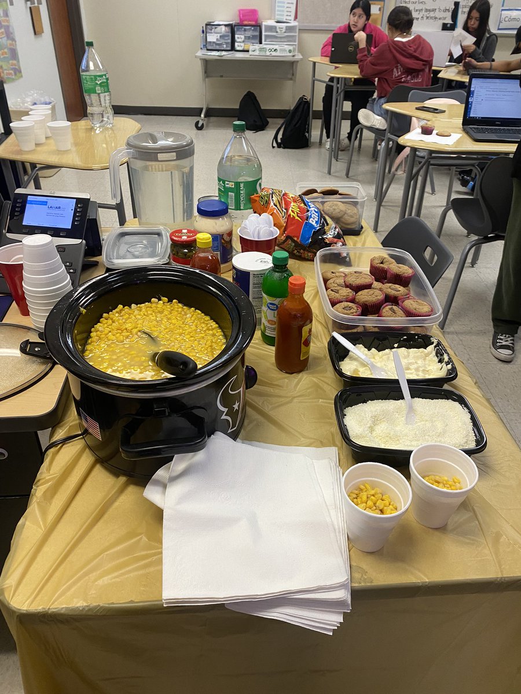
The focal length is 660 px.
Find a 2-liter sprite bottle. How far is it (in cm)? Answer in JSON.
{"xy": [239, 174], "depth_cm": 170.1}
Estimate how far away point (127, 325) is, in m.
1.086
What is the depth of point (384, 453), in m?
0.996
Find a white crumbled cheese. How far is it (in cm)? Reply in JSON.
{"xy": [409, 436], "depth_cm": 102.8}
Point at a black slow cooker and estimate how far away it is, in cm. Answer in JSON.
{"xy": [163, 401], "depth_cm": 90.2}
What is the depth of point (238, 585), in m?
0.852
